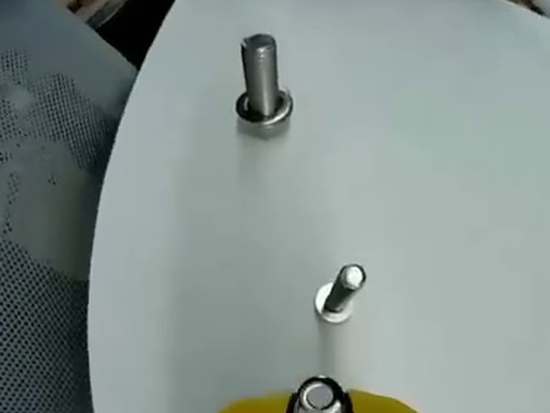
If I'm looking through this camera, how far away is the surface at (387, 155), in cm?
19.6 cm or so.

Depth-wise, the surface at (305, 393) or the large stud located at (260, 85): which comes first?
The surface at (305, 393) is nearer.

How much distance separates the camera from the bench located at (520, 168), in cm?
Estimated at 18.8 cm.

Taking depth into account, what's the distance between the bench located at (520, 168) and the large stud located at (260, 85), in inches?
About 8.1 in, straight-line.

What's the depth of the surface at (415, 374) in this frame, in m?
That's 0.133 m.

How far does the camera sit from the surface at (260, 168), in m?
I'd estimate 0.196 m.

